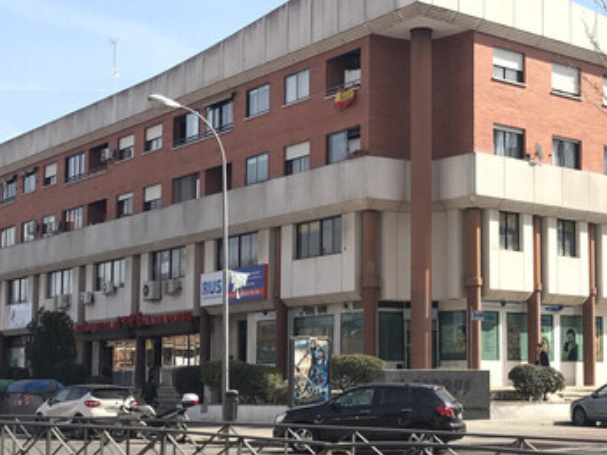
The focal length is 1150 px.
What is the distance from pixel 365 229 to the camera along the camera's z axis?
121 feet

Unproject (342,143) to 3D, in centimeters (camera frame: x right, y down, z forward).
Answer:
(133, -285, 3859)

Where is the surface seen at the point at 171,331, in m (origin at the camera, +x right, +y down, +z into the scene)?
(-5.44, 4.24, 47.40)

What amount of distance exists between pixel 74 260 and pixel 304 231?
1801cm

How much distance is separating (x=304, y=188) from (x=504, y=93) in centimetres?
732

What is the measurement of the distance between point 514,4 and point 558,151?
18.4 ft

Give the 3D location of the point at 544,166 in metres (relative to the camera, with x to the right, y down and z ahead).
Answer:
(7.90, -2.02, 37.37)

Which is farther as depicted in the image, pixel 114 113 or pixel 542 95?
pixel 114 113

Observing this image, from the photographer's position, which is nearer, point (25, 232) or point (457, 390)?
point (457, 390)

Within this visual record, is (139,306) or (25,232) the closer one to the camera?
(139,306)

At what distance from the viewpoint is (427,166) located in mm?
36005

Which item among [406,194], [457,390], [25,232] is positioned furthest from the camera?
[25,232]

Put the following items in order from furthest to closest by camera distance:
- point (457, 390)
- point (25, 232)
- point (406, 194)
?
point (25, 232)
point (406, 194)
point (457, 390)

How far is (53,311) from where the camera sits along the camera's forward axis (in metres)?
54.2

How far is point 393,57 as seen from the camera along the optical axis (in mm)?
37895

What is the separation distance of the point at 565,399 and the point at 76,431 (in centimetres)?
2264

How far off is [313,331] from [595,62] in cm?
1381

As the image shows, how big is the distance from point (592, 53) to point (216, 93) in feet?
48.5

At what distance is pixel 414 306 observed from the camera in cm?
3594

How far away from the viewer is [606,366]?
133ft

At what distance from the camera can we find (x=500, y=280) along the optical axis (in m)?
36.6

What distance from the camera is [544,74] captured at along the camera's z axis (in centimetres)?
3901

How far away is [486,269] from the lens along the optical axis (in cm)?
3618
